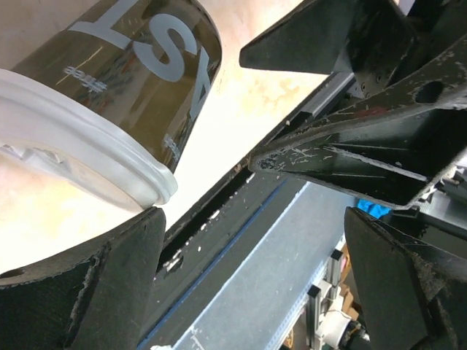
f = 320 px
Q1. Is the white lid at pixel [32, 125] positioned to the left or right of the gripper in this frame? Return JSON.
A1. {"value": "left"}

